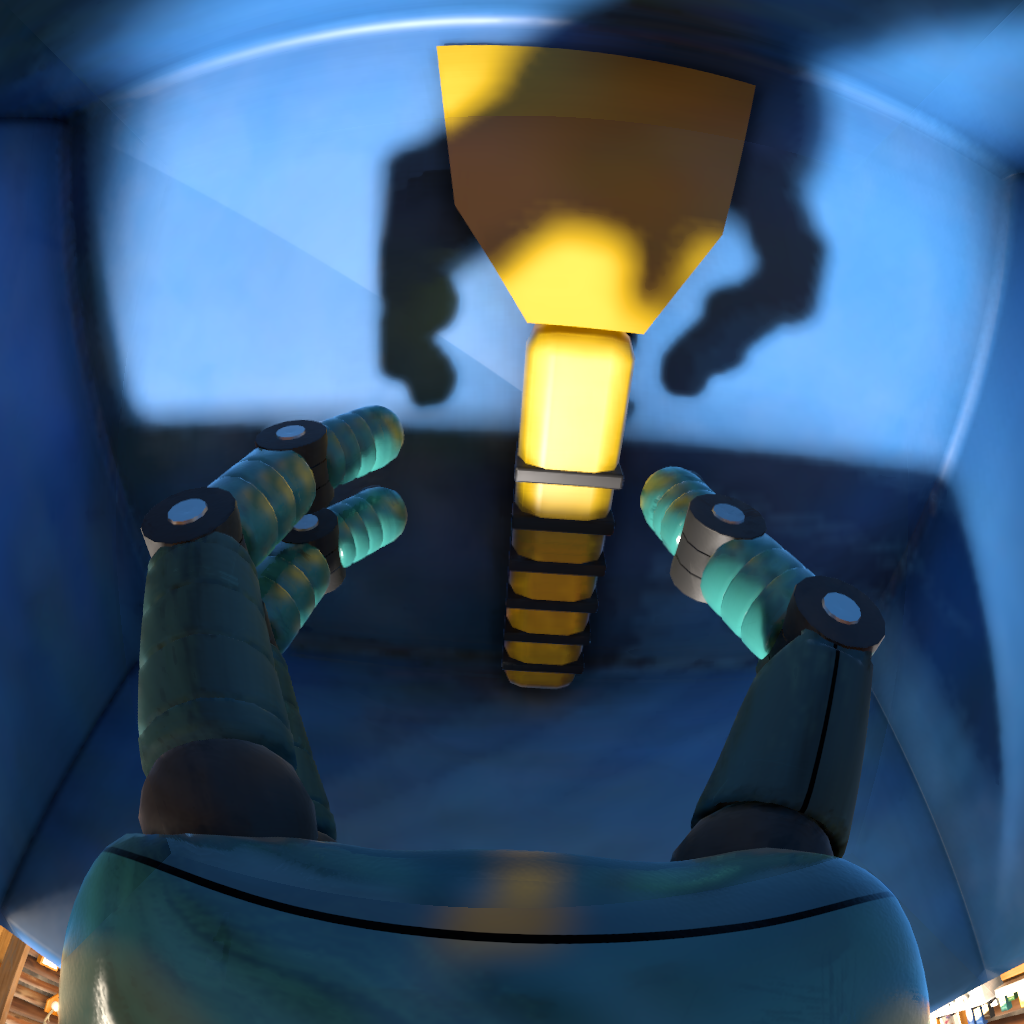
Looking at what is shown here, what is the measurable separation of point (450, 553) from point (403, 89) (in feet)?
0.518

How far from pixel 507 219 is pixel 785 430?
0.114 m

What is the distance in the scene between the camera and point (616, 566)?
0.614 ft

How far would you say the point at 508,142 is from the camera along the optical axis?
0.107 meters

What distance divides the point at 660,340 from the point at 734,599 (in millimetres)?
86

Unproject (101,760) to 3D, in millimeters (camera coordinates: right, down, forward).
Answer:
(-169, 103, 141)

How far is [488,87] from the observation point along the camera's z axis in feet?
0.331

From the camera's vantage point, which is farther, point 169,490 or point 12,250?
point 169,490

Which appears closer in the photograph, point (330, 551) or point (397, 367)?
point (330, 551)

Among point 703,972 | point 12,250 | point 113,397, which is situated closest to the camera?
point 703,972

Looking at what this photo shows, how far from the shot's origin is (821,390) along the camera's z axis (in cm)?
14.6

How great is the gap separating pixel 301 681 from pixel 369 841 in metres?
0.081

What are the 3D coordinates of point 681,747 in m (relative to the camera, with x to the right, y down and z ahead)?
(0.067, 0.093, 0.177)

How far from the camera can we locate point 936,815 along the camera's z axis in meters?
0.128

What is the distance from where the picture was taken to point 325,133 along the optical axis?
112mm

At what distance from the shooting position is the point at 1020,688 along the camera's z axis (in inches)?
4.11

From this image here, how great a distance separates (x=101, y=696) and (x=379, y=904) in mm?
227

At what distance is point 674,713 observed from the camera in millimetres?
192

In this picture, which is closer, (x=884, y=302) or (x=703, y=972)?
(x=703, y=972)

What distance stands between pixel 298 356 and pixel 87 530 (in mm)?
124

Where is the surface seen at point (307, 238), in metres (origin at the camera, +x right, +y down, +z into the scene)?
(-0.062, -0.083, 0.129)

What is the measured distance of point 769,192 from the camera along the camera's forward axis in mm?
115

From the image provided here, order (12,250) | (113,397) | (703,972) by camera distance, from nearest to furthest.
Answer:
(703,972), (12,250), (113,397)
